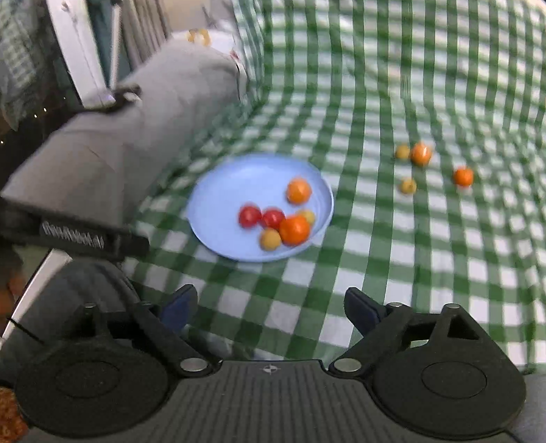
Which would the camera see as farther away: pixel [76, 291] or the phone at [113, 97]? phone at [113, 97]
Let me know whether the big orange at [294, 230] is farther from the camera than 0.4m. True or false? false
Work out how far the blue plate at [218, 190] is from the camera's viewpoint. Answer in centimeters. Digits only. 38.8
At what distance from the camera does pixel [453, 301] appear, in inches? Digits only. 9.5
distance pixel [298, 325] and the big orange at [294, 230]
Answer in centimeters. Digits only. 11.0
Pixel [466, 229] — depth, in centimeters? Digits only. 30.9
